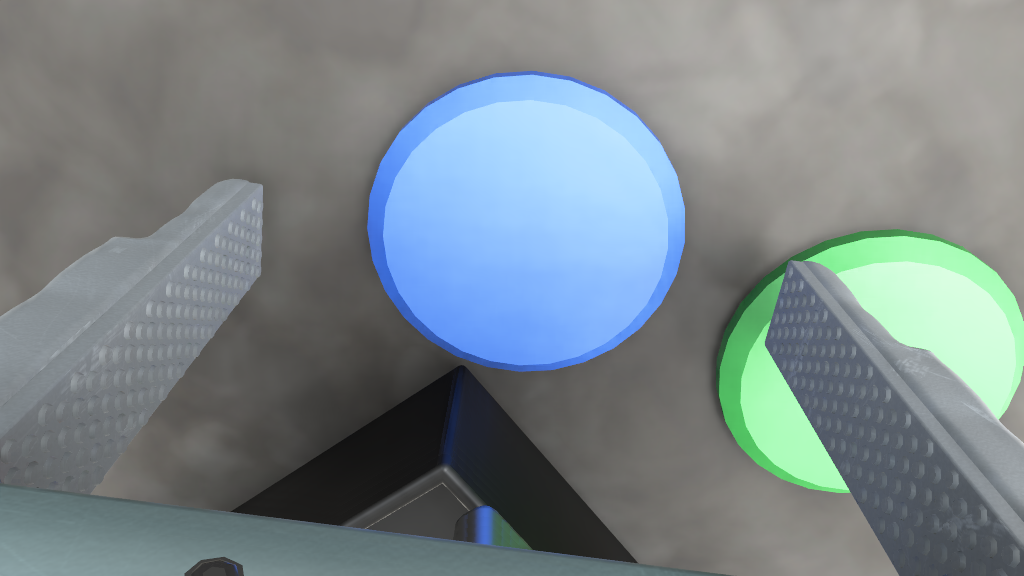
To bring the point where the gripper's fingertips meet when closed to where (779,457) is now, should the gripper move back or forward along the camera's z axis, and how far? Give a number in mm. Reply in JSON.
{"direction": "forward", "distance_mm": 40}

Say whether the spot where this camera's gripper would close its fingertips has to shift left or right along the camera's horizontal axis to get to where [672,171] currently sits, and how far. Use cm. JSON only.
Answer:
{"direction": "right", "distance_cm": 3.9}

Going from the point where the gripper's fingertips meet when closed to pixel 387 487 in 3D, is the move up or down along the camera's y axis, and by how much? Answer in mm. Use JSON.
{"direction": "down", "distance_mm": 57}

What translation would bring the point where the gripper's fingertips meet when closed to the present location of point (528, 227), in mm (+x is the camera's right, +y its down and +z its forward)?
(2, -11, 12)

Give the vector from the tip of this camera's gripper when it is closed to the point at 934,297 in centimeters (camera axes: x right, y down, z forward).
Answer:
(11.1, 0.8, 1.6)

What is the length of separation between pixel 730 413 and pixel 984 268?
0.258 feet

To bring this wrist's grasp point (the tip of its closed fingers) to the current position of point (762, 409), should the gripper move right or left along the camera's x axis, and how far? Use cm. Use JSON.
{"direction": "right", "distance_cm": 7.0}

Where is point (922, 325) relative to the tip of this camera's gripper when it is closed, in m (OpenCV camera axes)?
(0.109, 0.016, 0.020)

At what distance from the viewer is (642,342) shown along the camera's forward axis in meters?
0.24

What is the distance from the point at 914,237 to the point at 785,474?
0.08m

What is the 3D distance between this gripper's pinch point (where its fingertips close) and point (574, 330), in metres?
0.03

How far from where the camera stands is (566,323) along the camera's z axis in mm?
232

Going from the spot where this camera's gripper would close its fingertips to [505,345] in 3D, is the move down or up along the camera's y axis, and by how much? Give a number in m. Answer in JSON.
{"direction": "down", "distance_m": 0.022}

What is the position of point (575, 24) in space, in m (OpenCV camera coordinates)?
(0.016, -0.065, 0.207)

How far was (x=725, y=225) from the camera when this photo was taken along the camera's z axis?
228 millimetres

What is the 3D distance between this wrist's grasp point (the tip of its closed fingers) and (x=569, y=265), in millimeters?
20

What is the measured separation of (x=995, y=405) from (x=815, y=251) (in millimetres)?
71

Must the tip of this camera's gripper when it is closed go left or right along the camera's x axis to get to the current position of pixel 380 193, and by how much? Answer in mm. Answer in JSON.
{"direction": "left", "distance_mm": 37}

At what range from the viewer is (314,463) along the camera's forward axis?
261 mm

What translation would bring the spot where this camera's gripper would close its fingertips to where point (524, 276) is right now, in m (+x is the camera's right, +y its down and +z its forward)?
(0.001, 0.002, 0.018)
